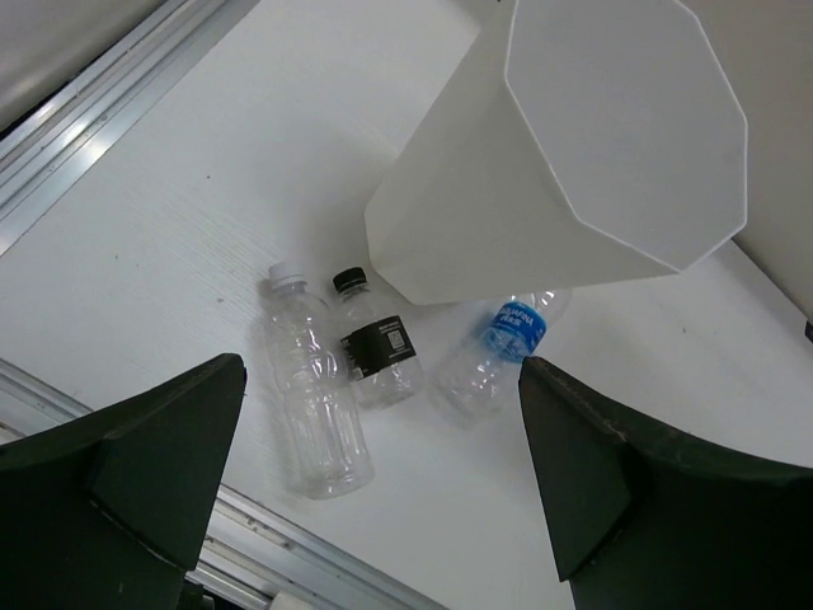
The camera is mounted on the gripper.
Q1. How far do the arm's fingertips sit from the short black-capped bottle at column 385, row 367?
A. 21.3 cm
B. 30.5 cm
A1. B

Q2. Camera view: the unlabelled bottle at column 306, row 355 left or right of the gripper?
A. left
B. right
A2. A

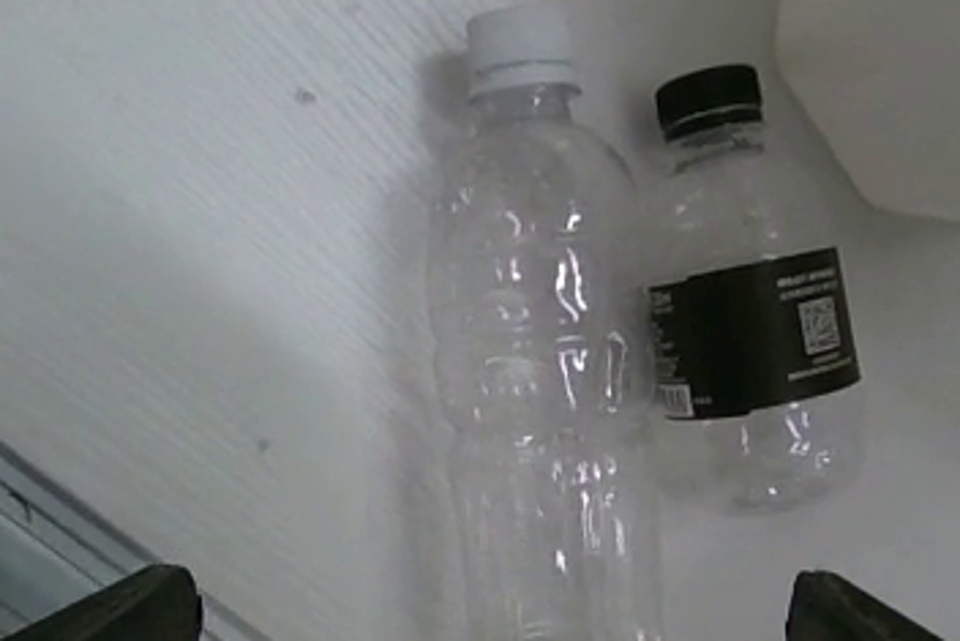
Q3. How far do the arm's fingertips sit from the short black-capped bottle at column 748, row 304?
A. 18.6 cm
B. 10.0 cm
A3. A

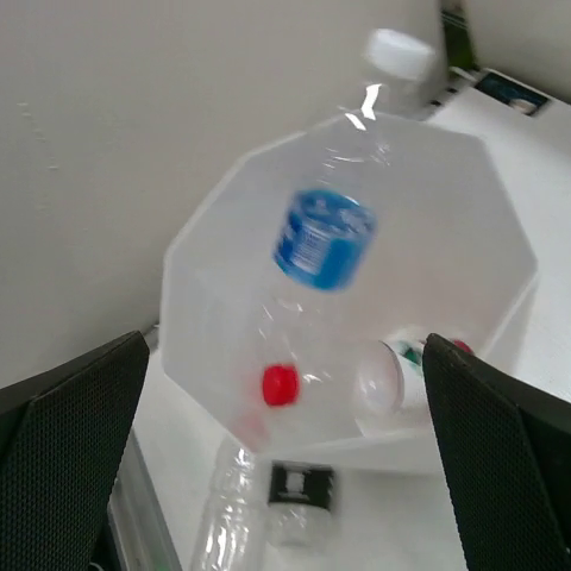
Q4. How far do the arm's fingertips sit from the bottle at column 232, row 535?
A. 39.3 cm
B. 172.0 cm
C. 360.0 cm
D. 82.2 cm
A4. A

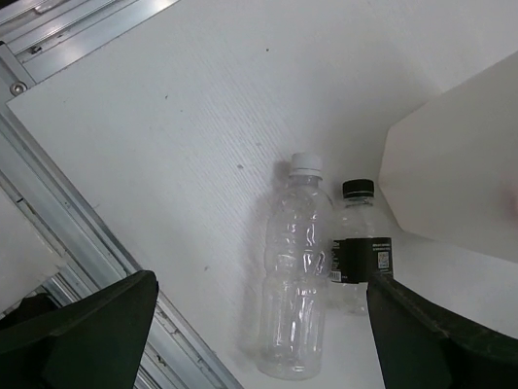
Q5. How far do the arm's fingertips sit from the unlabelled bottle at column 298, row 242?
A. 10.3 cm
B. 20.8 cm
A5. B

